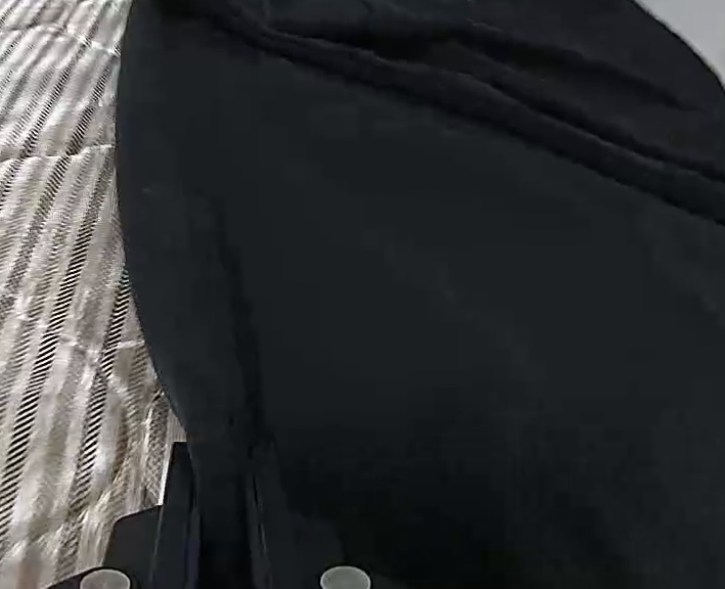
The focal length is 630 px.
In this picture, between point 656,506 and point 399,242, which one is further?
point 399,242

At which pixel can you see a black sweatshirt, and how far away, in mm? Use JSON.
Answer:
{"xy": [514, 247], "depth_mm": 211}

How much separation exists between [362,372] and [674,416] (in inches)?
4.32

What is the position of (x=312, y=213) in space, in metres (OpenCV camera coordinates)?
(-0.015, -0.024, 0.187)

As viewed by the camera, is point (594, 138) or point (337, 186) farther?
point (594, 138)

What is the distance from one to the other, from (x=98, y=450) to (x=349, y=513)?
2.25 inches

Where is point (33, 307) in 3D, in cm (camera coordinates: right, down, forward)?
(-8.4, 0.3, 14.5)

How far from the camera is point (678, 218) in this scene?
0.277 metres

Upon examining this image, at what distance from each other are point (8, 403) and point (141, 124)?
0.101 metres

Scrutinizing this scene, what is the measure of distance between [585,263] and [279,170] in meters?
0.115

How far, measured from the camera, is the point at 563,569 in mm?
138

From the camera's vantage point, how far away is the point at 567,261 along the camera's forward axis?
0.217m

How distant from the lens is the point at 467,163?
239 millimetres

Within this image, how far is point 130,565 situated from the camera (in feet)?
0.246

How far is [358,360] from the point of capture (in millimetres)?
155

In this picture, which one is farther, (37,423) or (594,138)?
(594,138)

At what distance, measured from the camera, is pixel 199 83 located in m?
0.215

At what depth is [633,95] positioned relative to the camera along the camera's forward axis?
14.65 inches
